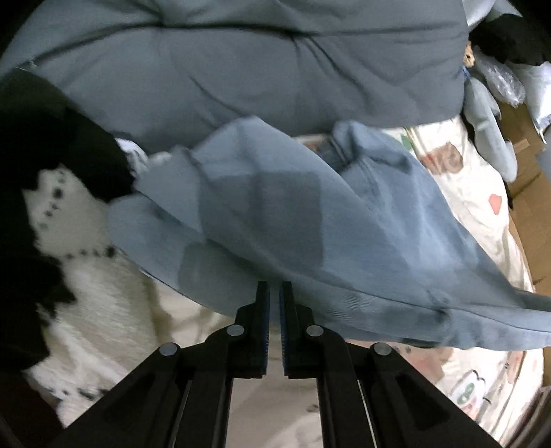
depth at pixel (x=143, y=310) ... 145 millimeters
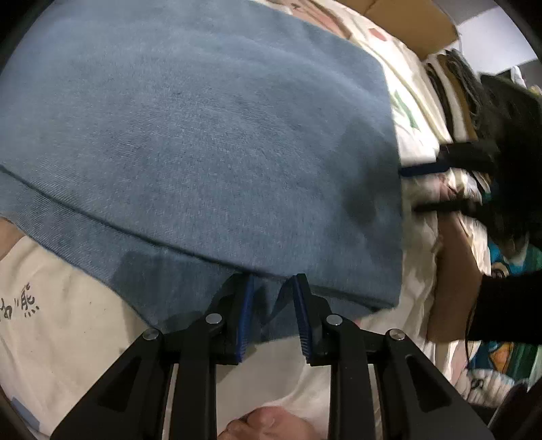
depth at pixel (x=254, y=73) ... 122 millimeters
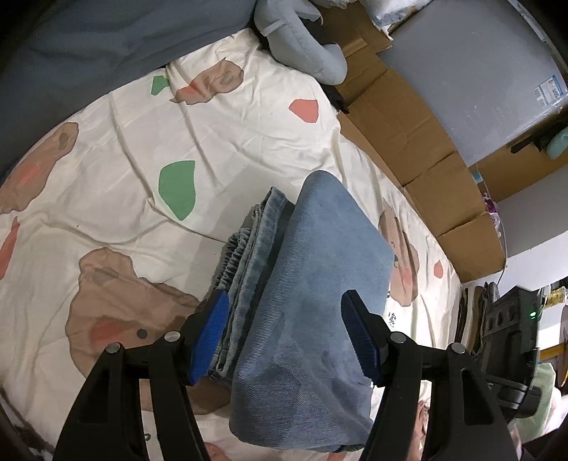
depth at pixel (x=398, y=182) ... 584 millimeters
